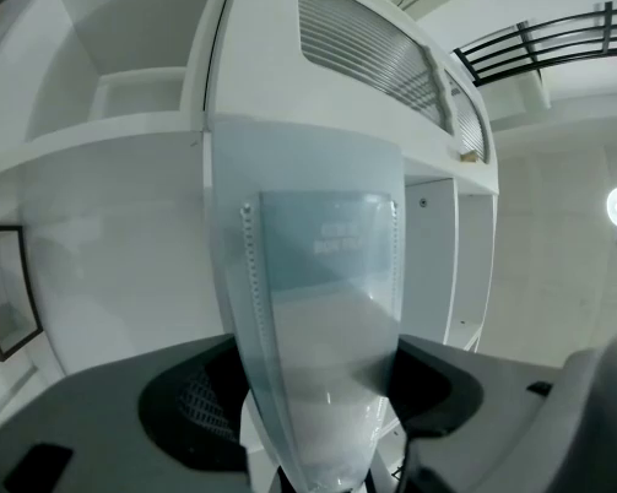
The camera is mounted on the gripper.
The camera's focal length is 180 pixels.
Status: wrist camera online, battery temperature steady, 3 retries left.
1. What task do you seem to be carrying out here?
You can't be sure from one photo, but I seem to be handling a translucent, pale item in front of white shelving.
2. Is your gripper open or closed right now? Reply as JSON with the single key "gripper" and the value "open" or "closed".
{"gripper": "open"}
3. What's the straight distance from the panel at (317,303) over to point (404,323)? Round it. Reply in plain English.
The distance separating the panel at (317,303) and point (404,323) is roughly 14 inches.
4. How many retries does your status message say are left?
3 retries
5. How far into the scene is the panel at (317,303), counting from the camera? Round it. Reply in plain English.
Seen from the camera, the panel at (317,303) lies at a depth of 3 inches.
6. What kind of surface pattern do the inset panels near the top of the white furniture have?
They have a ribbed pattern of parallel lines.
